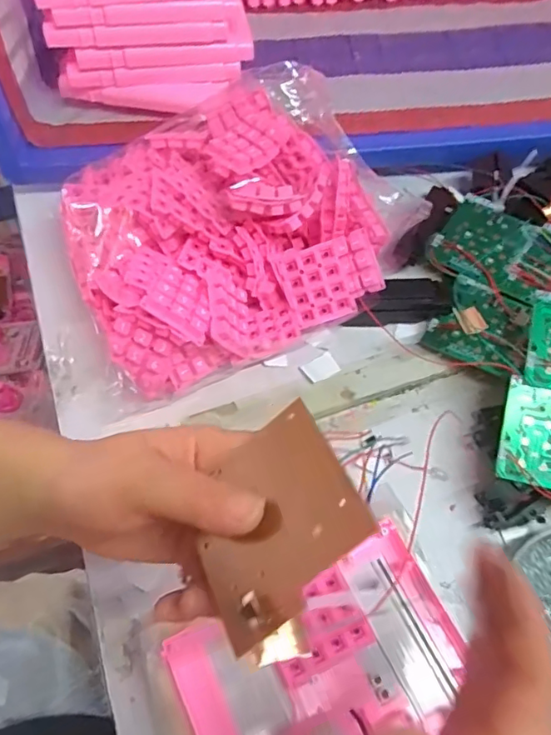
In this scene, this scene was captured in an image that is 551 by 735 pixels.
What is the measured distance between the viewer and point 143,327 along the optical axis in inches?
14.86

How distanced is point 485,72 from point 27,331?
0.904 meters

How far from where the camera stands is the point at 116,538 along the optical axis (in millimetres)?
253

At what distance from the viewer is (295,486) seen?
213mm

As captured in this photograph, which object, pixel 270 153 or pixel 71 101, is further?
pixel 71 101

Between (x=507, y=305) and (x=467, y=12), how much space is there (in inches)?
17.60

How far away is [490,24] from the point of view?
0.639 m

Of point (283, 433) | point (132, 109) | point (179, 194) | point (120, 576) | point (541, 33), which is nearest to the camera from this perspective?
point (283, 433)

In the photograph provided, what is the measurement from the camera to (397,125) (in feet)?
1.754

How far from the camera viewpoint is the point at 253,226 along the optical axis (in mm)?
434

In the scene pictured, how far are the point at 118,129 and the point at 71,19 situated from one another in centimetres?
9.5

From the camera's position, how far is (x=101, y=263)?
0.412m

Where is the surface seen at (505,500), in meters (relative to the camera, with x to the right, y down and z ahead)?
(0.169, 0.097, 0.391)

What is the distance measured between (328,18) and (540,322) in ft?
1.600

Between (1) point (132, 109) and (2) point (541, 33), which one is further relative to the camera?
(2) point (541, 33)

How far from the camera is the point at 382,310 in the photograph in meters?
0.448

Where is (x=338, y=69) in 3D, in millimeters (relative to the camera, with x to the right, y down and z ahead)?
(68, -323, 579)

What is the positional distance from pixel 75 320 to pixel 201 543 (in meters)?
0.285

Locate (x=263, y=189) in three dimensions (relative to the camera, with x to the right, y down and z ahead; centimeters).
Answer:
(-0.9, -13.4, 40.1)

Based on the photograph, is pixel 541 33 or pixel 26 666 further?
pixel 541 33

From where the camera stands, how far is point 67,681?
39.9 cm

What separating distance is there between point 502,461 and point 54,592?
0.387 meters

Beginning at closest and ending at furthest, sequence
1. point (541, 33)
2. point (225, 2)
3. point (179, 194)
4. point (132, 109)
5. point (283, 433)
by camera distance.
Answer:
point (283, 433), point (179, 194), point (225, 2), point (132, 109), point (541, 33)
